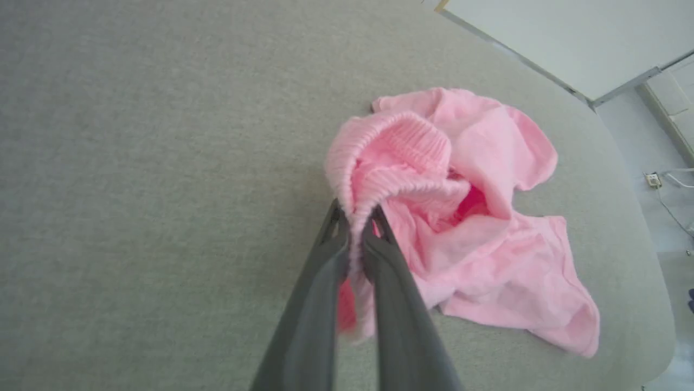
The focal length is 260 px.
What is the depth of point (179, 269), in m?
0.14
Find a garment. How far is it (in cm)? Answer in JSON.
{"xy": [463, 245], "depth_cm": 16.9}
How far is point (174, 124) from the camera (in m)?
0.16
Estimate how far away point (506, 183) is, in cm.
20.0
